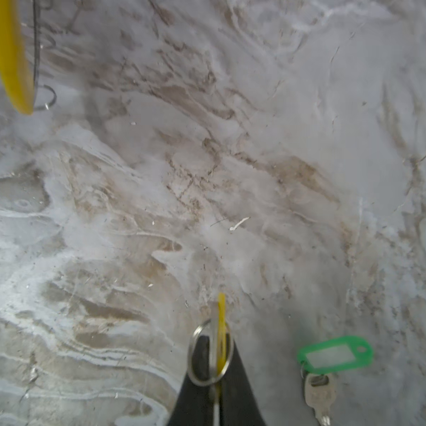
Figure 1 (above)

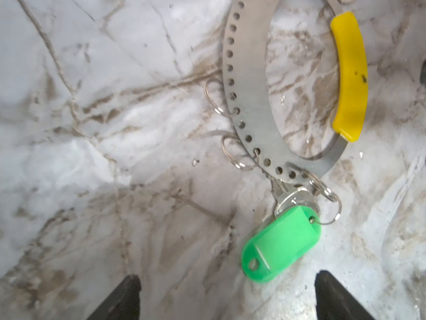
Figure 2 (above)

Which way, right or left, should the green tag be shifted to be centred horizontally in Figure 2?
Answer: left
